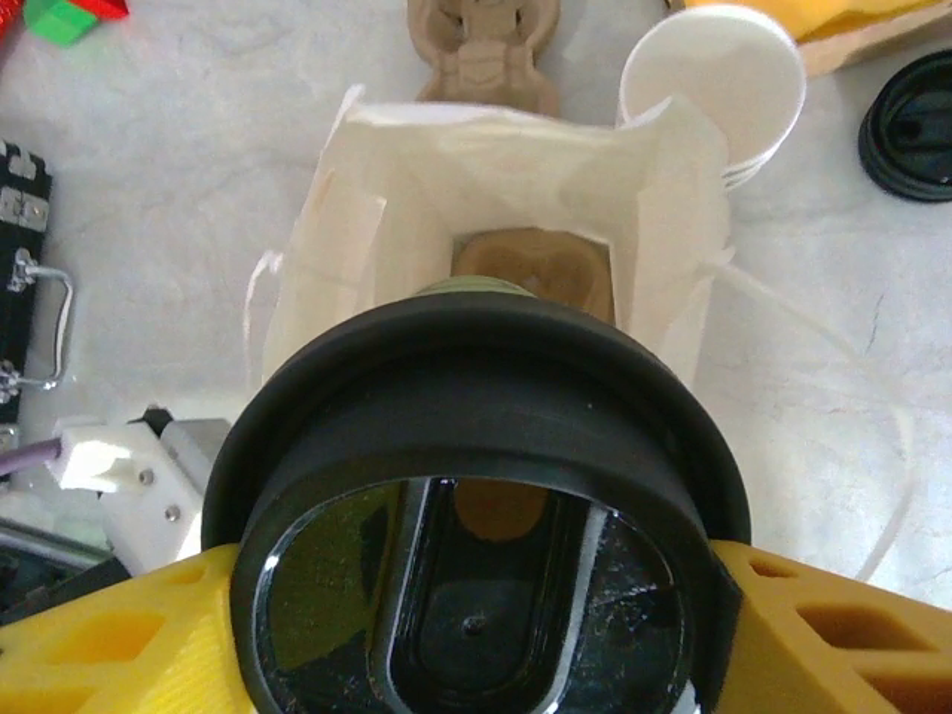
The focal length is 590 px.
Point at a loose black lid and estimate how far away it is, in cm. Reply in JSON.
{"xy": [911, 127], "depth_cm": 37.7}
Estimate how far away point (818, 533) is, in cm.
39.8
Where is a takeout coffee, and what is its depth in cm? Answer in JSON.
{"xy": [476, 491], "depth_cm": 8.2}
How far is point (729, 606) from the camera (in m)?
0.078
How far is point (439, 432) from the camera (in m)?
0.072
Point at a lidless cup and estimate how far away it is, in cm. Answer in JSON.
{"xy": [714, 82], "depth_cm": 29.0}
